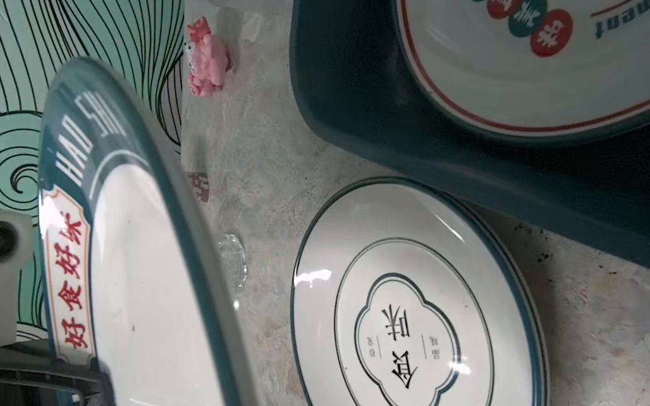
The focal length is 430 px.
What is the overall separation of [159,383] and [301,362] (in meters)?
0.180

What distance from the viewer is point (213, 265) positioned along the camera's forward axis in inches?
2.72

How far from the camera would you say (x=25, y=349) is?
0.706ft

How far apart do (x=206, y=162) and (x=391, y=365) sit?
0.353 meters

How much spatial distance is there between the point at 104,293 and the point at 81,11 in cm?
49.8

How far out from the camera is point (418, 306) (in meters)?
0.265

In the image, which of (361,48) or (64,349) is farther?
(361,48)

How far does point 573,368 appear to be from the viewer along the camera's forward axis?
0.675 feet

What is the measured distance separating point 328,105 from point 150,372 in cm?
16.0

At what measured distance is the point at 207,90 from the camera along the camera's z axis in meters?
0.475

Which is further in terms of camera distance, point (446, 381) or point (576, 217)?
point (446, 381)

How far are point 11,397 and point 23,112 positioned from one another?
1.469 ft

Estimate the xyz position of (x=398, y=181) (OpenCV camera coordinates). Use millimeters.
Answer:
(42, -10, 251)

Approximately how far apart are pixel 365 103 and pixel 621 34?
0.402 ft

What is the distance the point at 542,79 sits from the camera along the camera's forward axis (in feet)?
0.663

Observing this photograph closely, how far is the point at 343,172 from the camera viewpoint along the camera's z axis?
0.339 m

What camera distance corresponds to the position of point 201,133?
54.7cm

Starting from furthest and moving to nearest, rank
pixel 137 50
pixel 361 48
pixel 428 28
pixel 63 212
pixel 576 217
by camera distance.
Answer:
pixel 137 50 > pixel 361 48 > pixel 428 28 > pixel 63 212 > pixel 576 217

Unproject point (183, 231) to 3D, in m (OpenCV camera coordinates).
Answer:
(-0.024, 0.005, 0.072)

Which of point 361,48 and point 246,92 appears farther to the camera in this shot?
point 246,92

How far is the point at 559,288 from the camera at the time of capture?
21.2 centimetres

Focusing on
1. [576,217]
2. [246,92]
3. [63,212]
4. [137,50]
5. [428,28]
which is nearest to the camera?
[576,217]

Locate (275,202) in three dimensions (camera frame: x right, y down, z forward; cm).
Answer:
(-4.8, 0.1, 41.3)
